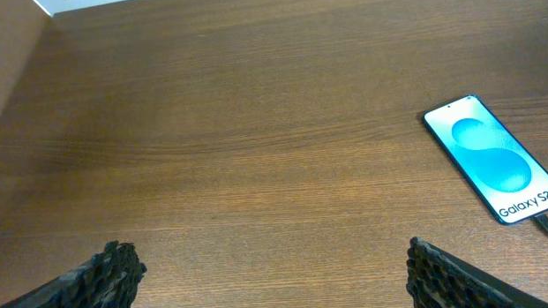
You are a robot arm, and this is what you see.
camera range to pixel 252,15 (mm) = 538
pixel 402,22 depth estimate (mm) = 465
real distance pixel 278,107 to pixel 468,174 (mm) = 258
